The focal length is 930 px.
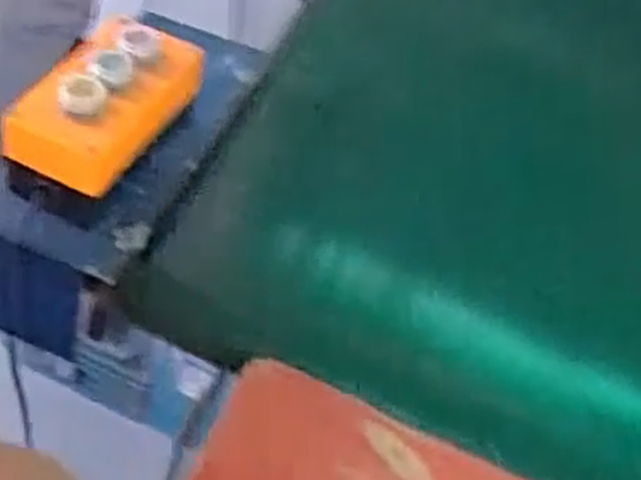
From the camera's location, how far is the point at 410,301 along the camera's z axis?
6.684 ft

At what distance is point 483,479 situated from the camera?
23.03 inches

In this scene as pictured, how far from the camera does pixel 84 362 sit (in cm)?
63.8

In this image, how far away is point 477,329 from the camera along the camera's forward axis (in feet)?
6.599

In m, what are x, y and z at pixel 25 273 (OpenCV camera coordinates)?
(-0.201, 0.024, 0.611)

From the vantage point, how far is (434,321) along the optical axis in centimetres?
198.2

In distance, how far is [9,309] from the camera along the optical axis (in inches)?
24.70

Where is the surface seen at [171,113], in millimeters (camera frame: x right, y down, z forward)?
(-101, -85, 617)

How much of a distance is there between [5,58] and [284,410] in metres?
1.214

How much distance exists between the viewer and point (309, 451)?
0.560 m

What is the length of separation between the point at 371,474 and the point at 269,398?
7.4cm

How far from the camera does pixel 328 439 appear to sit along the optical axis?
1.866 feet

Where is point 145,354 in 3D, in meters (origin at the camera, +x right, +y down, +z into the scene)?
(-0.121, 0.079, 0.632)

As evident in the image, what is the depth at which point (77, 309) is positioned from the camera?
2.027 feet
